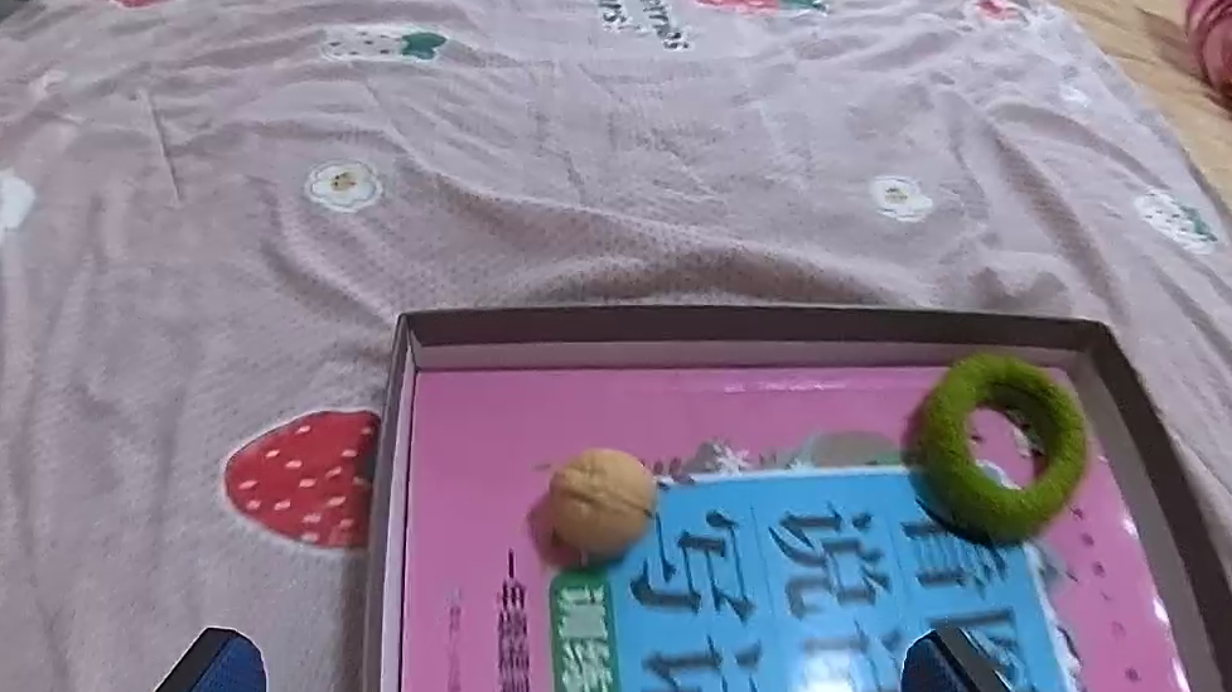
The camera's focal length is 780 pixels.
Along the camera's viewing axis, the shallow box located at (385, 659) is 21.2 cm out.
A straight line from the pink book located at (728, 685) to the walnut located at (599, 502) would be 7.0 cm long.
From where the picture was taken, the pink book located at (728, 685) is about 22.8 cm away.
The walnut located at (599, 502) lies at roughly 23.5 cm from the camera.
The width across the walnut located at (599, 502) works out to 3.3 cm.
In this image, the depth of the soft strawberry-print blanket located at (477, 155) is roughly 35.9 cm.
